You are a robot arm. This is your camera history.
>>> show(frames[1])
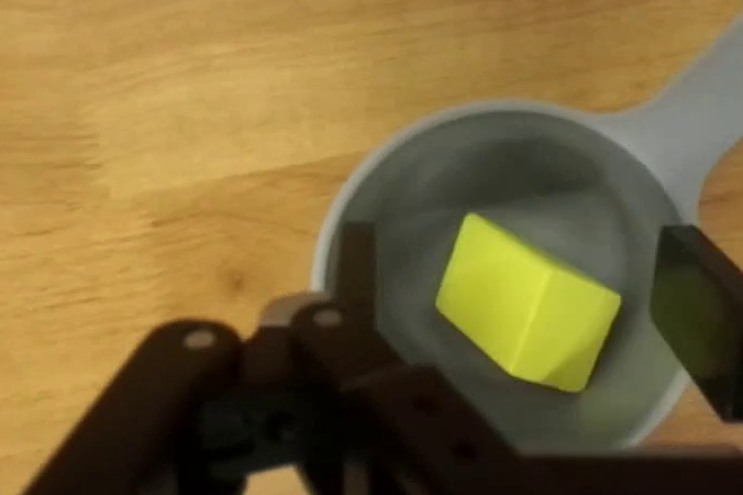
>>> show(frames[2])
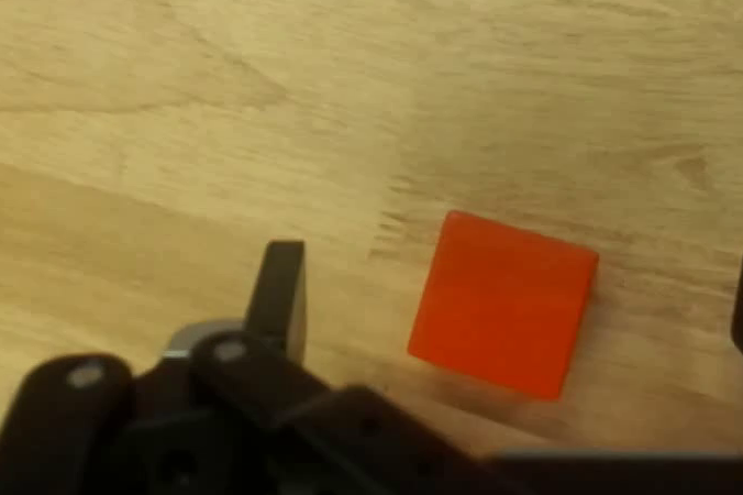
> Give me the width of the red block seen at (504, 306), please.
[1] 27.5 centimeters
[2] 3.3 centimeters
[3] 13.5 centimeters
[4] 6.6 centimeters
2
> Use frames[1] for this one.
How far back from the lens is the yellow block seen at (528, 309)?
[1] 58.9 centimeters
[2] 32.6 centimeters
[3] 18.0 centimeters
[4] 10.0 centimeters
3
